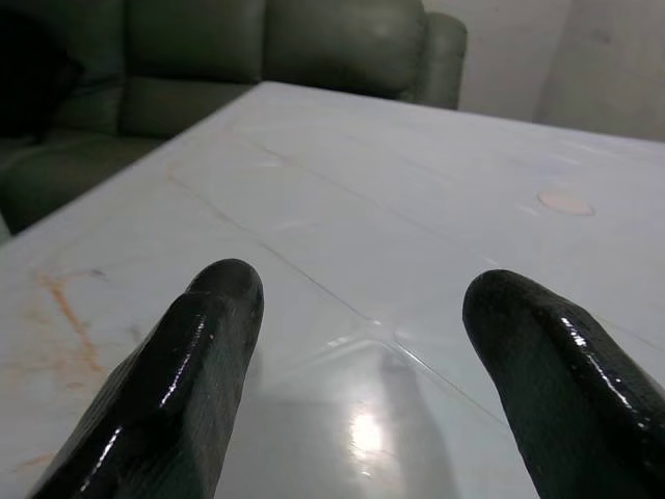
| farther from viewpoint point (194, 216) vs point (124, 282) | Point (194, 216) |
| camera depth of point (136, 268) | 24.1 centimeters |
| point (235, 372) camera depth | 8.2 centimeters |
